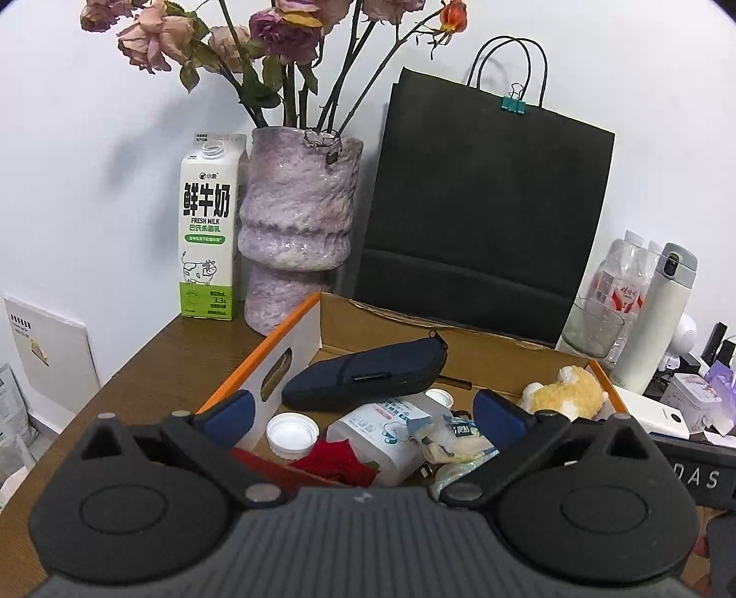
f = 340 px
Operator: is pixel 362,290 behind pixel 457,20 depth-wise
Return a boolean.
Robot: True
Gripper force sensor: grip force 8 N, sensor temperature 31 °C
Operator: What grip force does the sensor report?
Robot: 8 N
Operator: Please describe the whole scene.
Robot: A dark two-sided gripper reaches toward an open box on a brown table, with a dark zip pouch, a white lid, packets and a fluffy yellow-and-white item inside. Behind the box are a milk carton, a textured vase of drooping roses and a large black paper bag. Clear bottles, a glass, a white flask and some clutter stand on the right, in front of a white wall.
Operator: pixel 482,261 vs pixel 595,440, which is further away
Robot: Pixel 482,261
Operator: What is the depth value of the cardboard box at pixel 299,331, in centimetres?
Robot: Approximately 32.7 centimeters
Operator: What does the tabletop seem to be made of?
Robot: Wood, or a wood-look surface
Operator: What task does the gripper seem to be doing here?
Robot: Probably picking or sorting items in a box
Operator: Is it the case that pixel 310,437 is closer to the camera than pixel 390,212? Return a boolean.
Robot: True
